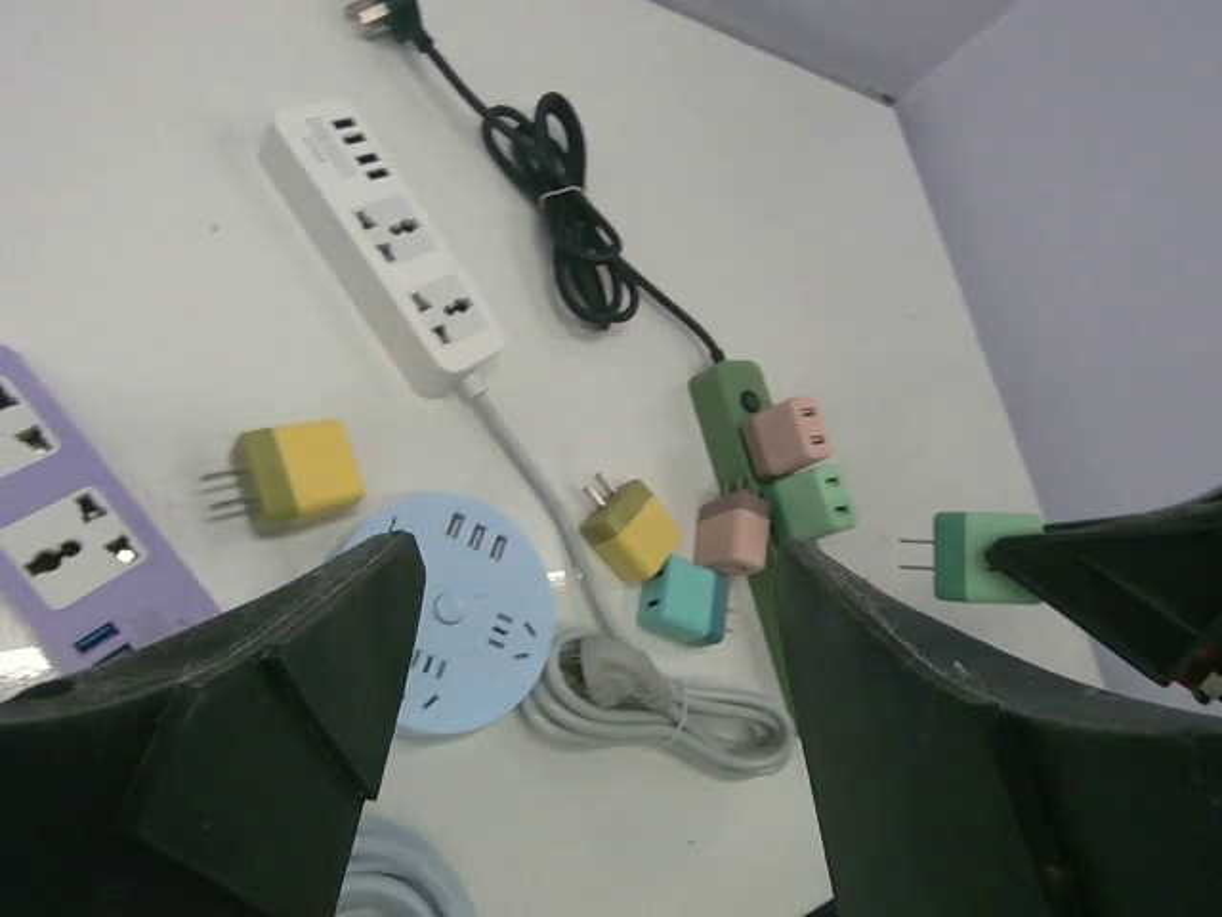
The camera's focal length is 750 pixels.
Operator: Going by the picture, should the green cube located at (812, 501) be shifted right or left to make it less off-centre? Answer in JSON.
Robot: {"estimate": "left"}
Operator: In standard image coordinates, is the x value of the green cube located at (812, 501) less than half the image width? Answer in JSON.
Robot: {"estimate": "no"}
